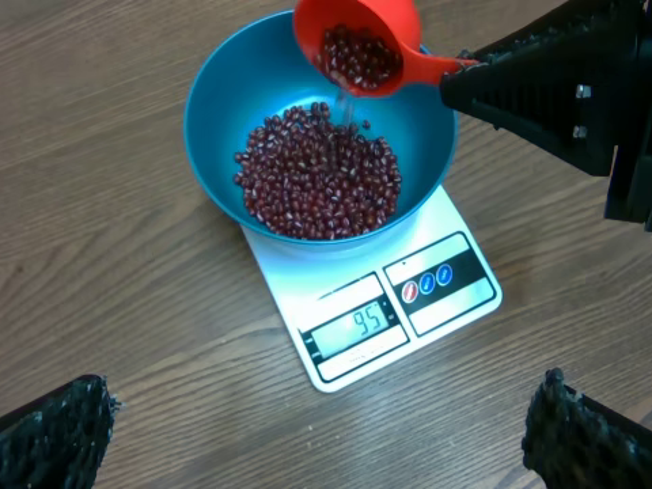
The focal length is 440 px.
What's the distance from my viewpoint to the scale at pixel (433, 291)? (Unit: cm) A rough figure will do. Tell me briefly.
32 cm, roughly.
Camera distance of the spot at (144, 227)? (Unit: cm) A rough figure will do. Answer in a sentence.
Its depth is about 36 cm.
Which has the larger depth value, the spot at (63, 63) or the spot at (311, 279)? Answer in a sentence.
I'd go with the spot at (63, 63).
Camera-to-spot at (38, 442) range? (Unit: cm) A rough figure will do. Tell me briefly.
Maybe 7 cm.
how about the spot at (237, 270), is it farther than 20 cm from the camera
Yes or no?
yes
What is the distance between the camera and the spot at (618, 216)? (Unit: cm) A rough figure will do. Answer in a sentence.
The depth is 17 cm.
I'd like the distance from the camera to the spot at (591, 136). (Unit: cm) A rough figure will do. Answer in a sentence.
It's about 18 cm away.
